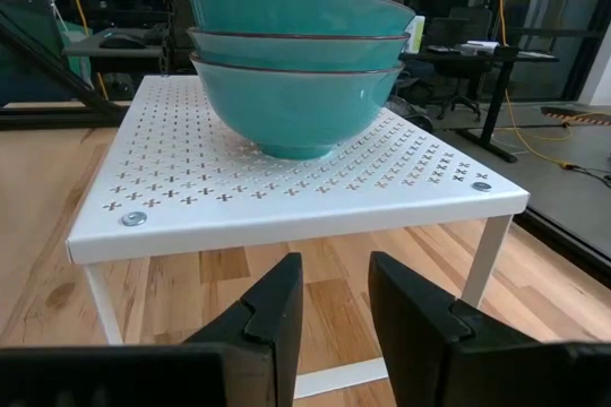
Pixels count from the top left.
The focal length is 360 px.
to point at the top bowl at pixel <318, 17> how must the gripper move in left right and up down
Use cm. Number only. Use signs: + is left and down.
0.5, -7.6
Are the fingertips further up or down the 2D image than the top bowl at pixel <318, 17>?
down
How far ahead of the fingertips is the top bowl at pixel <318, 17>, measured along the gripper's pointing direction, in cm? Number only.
7.5
